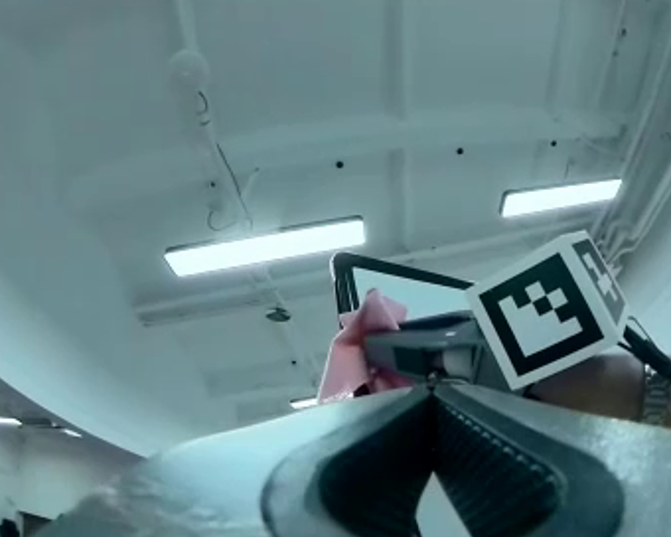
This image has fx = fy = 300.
| the spot at <297, 137> z distance from camera | 2.10 meters |
| point-to-point distance the spot at <172, 431>–the spot at <152, 235> | 1.96 meters |
| the spot at <502, 68> camera distance | 1.76 meters |
| depth at the spot at <152, 235> | 2.55 meters |
| estimated depth of the spot at <529, 135> | 2.04 meters |
| the spot at <235, 174> distance to camera | 2.26 meters |
| depth reading for the spot at <370, 164> | 2.29 meters |
